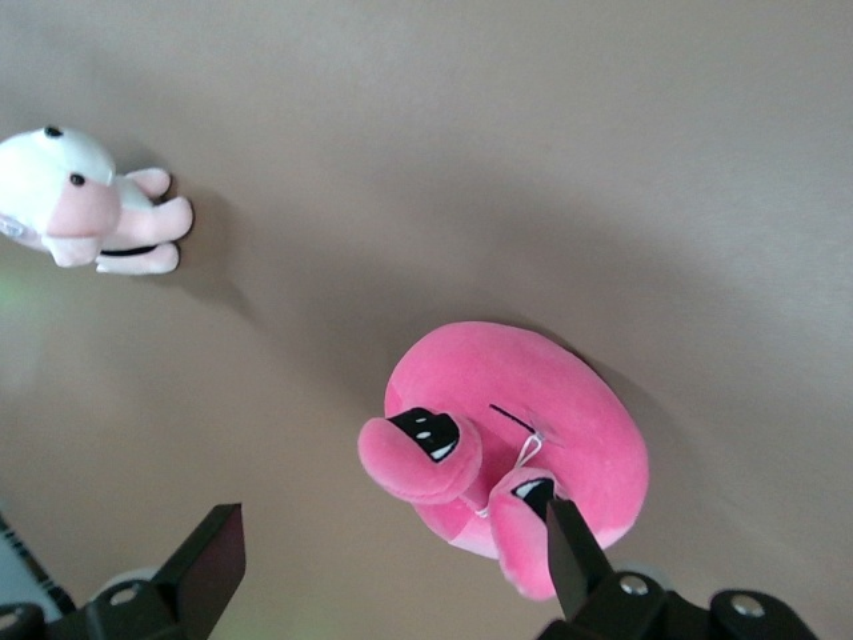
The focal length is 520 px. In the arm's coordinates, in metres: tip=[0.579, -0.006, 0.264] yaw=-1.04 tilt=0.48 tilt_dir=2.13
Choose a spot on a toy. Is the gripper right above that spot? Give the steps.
Toy: at (547, 426)
Where the gripper would land: (532, 392)
Error right in the image ≈ 0.010 m
Error up in the image ≈ -0.016 m
Image right, in the arm's axes = (cos(yaw), sin(yaw)) = (cos(-1.04), sin(-1.04)) = (0.506, -0.862)
Image up, in the arm's axes = (-sin(yaw), cos(yaw)) = (0.862, 0.506)
Move = error right × image right + error up × image up = 0.010 × (0.506, -0.862) + (-0.016) × (0.862, 0.506) = (-0.009, -0.017) m
Target = tip + move = (0.579, -0.006) + (-0.009, -0.017) = (0.570, -0.023) m
Length of the move = √((-0.009)² + (-0.017)²) = 0.019 m
Lined up (within 0.02 m)? 0.019 < 0.02, so yes
